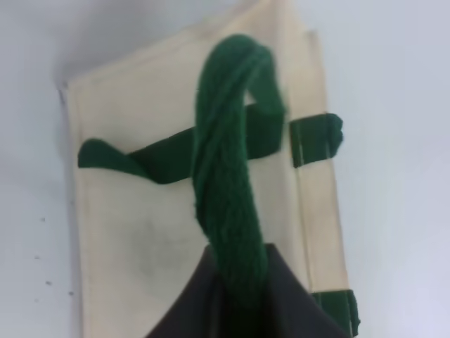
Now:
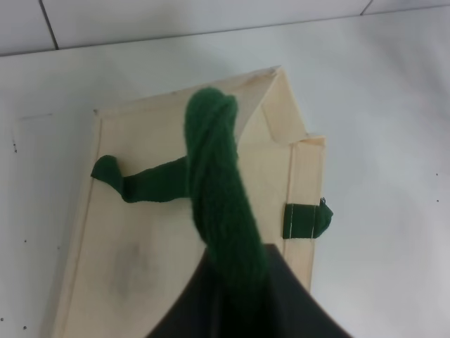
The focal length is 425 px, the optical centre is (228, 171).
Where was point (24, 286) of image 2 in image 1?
[71, 249]
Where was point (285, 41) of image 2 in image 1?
out of view
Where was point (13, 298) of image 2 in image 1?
[58, 260]
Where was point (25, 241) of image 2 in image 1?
[73, 200]
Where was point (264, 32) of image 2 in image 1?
out of view
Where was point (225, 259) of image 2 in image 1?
on the gripper
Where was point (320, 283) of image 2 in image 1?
[396, 270]
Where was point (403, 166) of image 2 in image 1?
out of view
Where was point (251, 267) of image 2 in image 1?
on the gripper
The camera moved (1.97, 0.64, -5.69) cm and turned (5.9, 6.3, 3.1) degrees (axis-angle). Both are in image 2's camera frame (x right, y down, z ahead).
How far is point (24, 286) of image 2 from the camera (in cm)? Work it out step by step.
Same point in image 1: (71, 249)
Lens distortion: small
Without the rotation = (71, 249) rotated by (-5.9, -6.3, -3.1) degrees = (16, 311)
Parallax in y = 311 - 286 = 25 px
Pixels from centre = 311 - 171 = 140 px
Depth = (focal length * move down - pixels from centre * move ahead) / parallax = (425 * 0.64 - 140 * (-5.69)) / 25 = (272 - (-796.6)) / 25 = 1068.6 / 25 = 42.7 cm
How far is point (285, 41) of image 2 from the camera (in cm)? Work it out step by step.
Same point in image 1: out of view, so can't triangulate
Depth ≈ 52.6 cm
